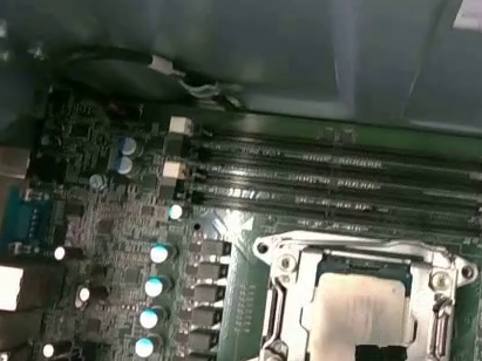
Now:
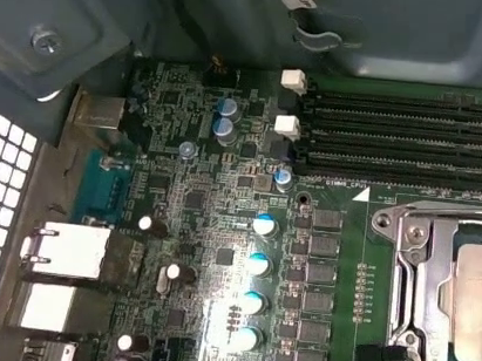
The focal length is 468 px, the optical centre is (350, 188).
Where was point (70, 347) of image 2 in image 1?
[4, 356]
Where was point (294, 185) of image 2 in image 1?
[189, 215]
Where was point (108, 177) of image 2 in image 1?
[28, 209]
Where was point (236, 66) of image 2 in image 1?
[138, 100]
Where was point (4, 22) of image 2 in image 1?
out of view
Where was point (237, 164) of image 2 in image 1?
[141, 194]
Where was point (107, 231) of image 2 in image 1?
[20, 271]
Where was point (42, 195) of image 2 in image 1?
out of view
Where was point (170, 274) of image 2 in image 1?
[82, 296]
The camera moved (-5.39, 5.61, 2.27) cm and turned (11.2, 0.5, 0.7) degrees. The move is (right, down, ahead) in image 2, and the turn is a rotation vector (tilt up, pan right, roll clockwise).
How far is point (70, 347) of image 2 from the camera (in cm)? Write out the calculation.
Match in image 1: (4, 356)
Lens distortion: too large to triangulate
Estimated depth: about 15.2 cm
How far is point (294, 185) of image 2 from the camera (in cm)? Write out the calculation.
Match in image 1: (189, 215)
Lens distortion: small
Corrected for the turn = (189, 215) rotated by (-11.2, -0.5, -0.7) degrees = (180, 311)
Parallax in y = 311 - 185 = 126 px
Pixels from centre = 311 - 188 = 123 px
Depth = (focal length * move down - pixels from centre * move ahead) / parallax = (468 * 5.61 - 123 * 2.27) / 126 = (2625.48 - 279.21) / 126 = 2346.27 / 126 = 18.6 cm
